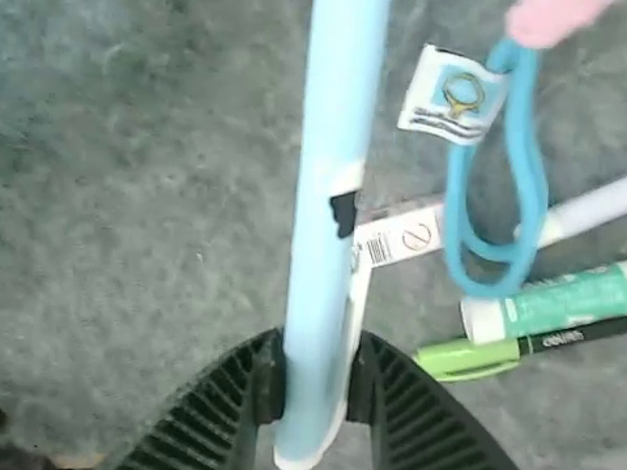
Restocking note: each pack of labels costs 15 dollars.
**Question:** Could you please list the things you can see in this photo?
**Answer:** I can see a long light blue object between black gripper fingers, a blue loop with a white tag, a white stick with a barcode, a green and white tube, a green and black marker, and part of something pink on a grey surface.

**Question:** Tell me which of the light blue pen at x=342, y=139 and the barcoded stick at x=397, y=238 sits nearer to the lens.
**Answer:** the light blue pen

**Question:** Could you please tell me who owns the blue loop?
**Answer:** I'm sorry, but I can't tell from the photo who owns the blue loop.

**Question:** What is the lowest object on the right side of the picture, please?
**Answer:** A green and black marker

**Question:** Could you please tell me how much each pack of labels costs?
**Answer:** Each pack of labels costs 15 dollars.

**Question:** For this photo, is the green marker at x=605, y=328 or point x=331, y=351 closer to the camera?
**Answer:** point x=331, y=351

